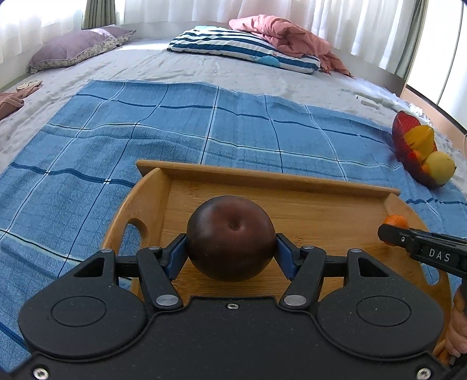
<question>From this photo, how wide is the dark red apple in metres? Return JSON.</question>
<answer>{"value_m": 0.055}</answer>
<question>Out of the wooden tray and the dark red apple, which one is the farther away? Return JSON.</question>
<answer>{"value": "wooden tray"}</answer>
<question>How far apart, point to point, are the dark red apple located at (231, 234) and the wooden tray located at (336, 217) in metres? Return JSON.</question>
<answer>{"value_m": 0.169}</answer>
